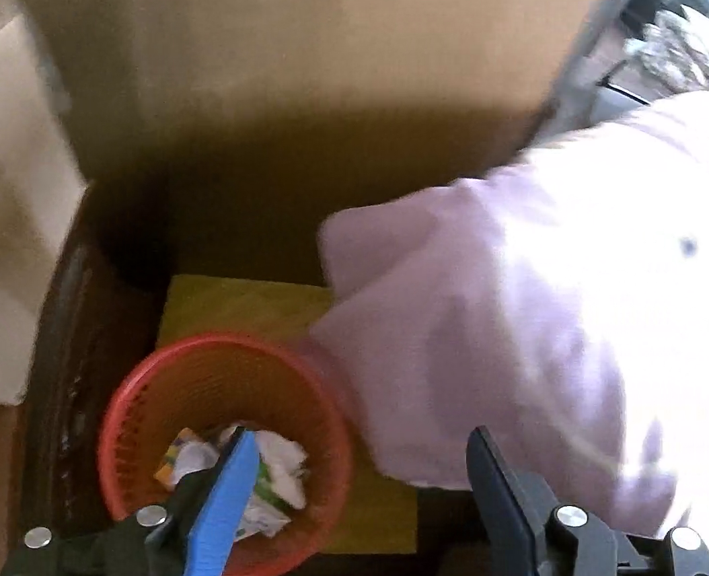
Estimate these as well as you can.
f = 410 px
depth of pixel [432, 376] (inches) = 9.0
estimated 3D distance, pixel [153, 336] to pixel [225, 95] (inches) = 13.9
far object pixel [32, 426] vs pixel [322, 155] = pixel [322, 155]
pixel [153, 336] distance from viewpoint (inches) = 20.5
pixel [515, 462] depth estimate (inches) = 8.0
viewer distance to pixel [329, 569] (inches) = 19.6
